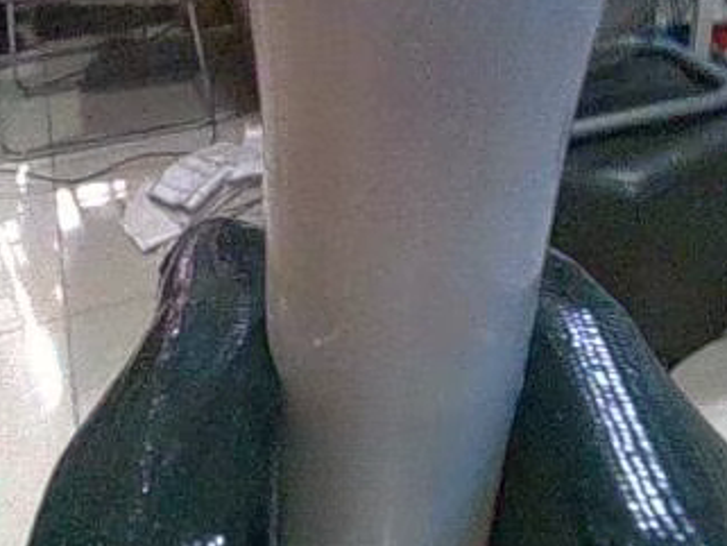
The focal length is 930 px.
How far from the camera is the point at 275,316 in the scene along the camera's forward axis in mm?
70

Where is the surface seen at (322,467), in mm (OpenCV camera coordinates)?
(-3, 15, 74)

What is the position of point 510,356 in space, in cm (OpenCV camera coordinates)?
(1.1, 0.6, 7.1)

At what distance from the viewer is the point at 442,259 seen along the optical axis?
0.062 meters

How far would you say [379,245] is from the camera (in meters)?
0.061

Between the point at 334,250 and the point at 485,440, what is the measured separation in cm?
2.2

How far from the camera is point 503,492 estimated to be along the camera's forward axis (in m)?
0.083

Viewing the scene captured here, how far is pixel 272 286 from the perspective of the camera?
70mm

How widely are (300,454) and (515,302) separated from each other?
0.021 metres

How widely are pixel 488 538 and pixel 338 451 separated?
2.2cm

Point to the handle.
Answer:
(435, 98)

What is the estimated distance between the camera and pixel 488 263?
63mm

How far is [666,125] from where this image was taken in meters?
1.073

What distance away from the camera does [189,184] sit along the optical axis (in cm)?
148.3
